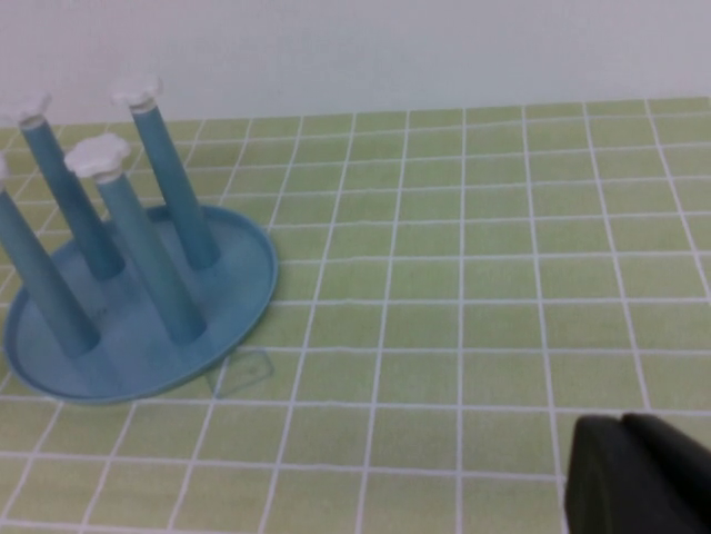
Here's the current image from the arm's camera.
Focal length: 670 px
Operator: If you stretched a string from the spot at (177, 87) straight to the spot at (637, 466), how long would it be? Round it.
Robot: 62 centimeters
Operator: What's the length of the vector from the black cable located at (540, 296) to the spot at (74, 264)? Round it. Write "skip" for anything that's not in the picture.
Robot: skip
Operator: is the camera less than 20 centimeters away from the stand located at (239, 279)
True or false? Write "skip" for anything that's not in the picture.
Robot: False
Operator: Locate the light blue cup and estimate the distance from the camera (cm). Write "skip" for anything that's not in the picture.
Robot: skip
